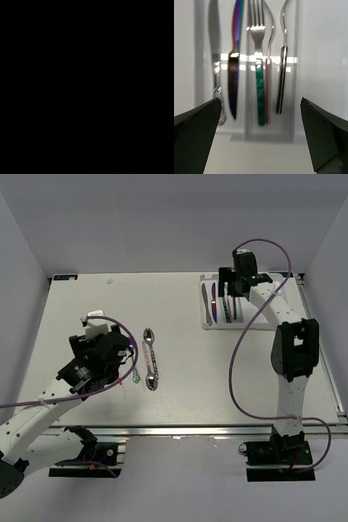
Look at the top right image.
Are you pointing at the dark-handled fork @ (282,75) closely enough that the miss is under 0.04 m? True or false?
false

Looking down from my wrist, is the pink-handled fork @ (270,71) off to my left? True or false?
false

What's the left-right separation from the fingertips to the iridescent knife @ (234,67)?
left: 0.052 m

Determine the left-right offset of the silver knife @ (214,48) from the fingertips.
left: 0.088 m

